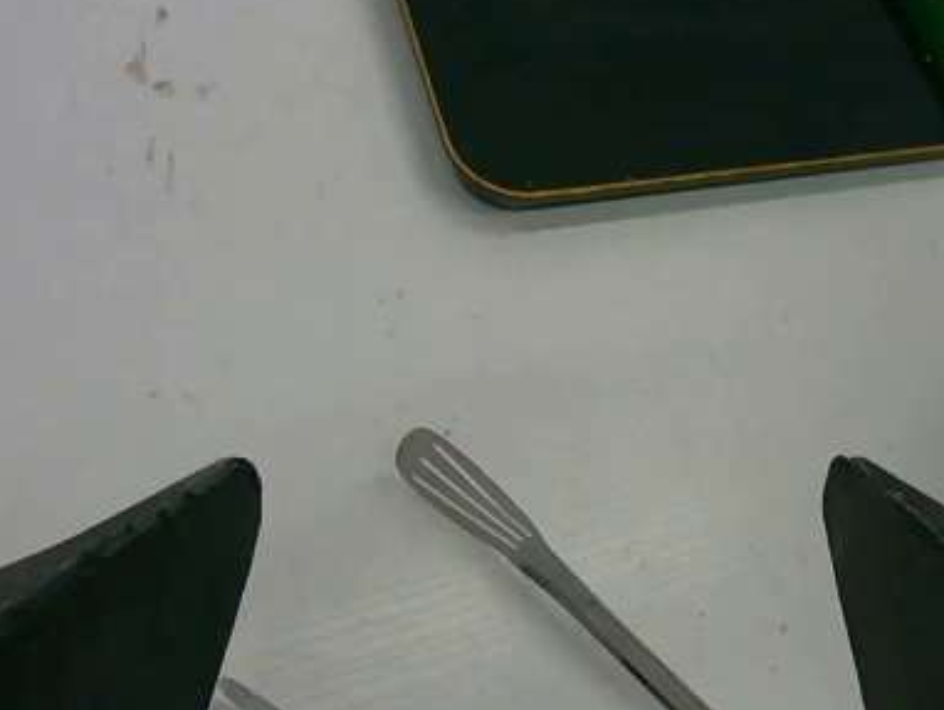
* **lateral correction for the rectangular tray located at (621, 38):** right
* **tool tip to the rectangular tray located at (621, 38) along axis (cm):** 33.2
